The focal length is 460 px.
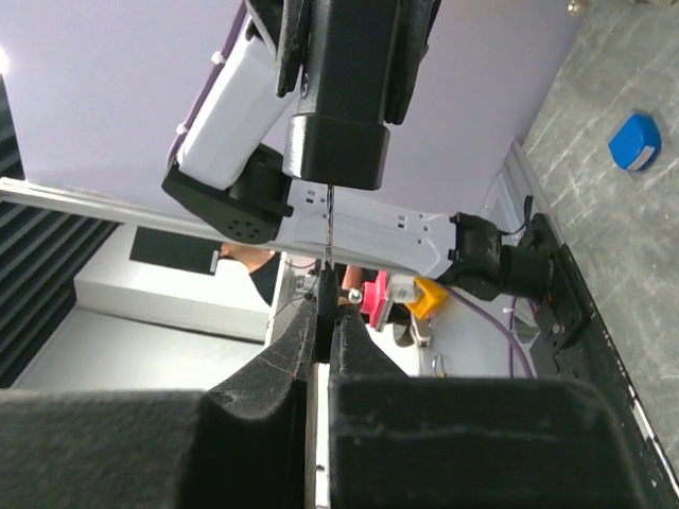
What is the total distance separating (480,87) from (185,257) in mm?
761

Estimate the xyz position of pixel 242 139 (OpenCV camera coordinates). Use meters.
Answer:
(-0.081, -0.096, 0.387)

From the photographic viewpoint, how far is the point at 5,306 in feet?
9.73

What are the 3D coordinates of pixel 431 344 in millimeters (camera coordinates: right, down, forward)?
(205, 200, 1022)

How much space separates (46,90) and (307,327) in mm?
874

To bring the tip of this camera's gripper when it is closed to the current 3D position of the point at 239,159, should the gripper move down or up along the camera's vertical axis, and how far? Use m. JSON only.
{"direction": "up", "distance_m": 0.101}

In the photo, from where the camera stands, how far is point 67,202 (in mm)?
890

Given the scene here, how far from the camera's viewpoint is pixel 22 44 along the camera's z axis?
0.73 metres

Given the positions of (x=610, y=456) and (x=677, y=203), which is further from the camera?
(x=677, y=203)

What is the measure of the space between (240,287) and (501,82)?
10.367 feet

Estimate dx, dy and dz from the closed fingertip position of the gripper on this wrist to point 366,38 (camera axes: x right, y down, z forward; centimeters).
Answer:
(0.9, -7.6, -2.6)

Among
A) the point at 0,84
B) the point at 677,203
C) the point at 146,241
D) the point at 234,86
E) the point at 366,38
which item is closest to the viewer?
the point at 366,38

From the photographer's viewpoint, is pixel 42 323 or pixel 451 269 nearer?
pixel 451 269

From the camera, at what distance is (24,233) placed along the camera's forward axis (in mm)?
2925

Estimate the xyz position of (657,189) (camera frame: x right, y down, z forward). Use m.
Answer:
(0.296, -0.061, 0.416)

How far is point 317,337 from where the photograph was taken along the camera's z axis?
4.20 inches

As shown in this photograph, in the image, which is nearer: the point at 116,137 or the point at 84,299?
the point at 116,137

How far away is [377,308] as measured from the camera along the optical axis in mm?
1593

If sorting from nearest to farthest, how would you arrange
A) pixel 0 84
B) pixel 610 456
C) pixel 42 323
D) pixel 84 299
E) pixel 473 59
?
pixel 610 456
pixel 473 59
pixel 0 84
pixel 42 323
pixel 84 299

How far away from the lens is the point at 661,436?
1.179 feet

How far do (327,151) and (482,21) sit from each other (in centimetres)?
64.1

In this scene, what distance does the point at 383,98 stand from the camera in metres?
0.13

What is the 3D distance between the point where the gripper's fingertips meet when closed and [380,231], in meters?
0.37

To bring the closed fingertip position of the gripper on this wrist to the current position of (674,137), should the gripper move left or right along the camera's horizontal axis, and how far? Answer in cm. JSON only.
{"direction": "right", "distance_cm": 30.7}

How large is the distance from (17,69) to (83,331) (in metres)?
3.25

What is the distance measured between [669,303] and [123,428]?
453 mm

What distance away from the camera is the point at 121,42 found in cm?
71.8
